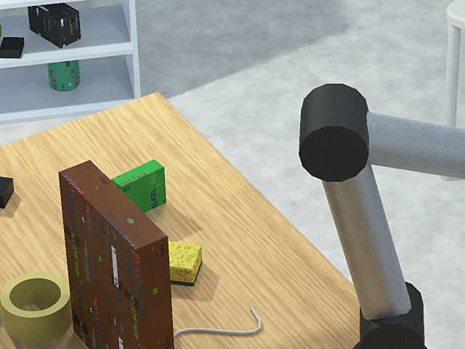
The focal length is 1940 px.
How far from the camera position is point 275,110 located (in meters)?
4.81

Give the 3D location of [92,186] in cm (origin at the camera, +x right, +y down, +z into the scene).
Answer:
(-19.2, 1.6, 266.5)

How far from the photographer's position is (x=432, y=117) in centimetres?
477.0

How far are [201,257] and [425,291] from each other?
135.2 cm

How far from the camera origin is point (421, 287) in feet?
13.95

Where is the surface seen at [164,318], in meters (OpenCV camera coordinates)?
(-0.093, 0.197, 2.650)

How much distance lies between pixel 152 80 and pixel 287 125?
39.8 centimetres

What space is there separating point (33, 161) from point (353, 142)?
88.4 centimetres

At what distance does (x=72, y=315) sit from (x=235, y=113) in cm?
200.0

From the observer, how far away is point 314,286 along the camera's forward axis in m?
2.94

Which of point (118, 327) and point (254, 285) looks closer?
point (118, 327)

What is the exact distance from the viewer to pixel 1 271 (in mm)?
2987

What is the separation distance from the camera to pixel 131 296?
261.9 cm

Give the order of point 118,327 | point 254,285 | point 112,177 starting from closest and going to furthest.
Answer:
point 118,327
point 254,285
point 112,177

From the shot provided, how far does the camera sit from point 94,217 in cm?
263.4

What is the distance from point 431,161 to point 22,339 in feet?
2.24

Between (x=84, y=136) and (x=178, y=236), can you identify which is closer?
(x=178, y=236)

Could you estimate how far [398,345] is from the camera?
267.6cm

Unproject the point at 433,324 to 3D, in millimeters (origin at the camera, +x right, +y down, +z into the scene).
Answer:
(430, 321, 4154)

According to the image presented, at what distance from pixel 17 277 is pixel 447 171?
0.69 metres

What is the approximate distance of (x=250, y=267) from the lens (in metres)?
2.98

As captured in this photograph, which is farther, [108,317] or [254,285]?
[254,285]

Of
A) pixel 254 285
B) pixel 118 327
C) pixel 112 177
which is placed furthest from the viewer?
pixel 112 177
